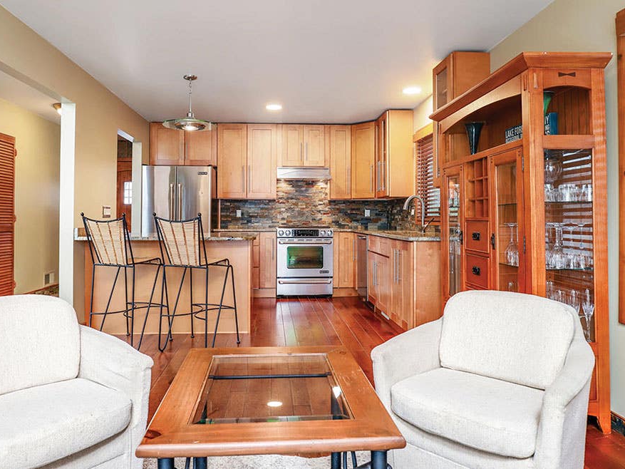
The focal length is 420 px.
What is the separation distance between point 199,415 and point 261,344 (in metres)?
2.40

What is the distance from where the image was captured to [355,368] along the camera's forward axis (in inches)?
62.7

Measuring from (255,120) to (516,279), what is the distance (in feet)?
13.9

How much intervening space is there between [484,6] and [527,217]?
1437mm

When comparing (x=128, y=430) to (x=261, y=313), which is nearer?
(x=128, y=430)

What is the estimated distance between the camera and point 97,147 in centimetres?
404

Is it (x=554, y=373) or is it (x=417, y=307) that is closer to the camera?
(x=554, y=373)

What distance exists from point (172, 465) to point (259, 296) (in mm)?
4744

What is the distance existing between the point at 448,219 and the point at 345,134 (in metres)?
3.18

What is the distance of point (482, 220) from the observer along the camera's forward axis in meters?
2.73

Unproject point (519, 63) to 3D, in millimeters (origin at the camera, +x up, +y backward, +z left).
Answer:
(879, -2250, -1057)

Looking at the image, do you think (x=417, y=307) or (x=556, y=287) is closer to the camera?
(x=556, y=287)

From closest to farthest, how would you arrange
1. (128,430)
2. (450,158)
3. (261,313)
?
1. (128,430)
2. (450,158)
3. (261,313)

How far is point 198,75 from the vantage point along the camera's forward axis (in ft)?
13.0

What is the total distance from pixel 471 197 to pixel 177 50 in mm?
2524

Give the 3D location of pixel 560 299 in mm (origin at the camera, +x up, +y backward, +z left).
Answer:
(-347, -2345, -1310)

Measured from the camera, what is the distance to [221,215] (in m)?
6.26

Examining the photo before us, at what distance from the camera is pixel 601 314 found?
2211mm

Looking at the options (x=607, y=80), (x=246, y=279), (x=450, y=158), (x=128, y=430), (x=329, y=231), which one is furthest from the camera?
(x=329, y=231)

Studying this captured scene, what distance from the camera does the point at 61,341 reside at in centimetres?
159

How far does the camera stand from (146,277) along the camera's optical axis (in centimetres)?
379

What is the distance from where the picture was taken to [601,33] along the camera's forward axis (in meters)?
2.31

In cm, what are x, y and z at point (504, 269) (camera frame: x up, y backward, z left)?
(-20, -255, -112)
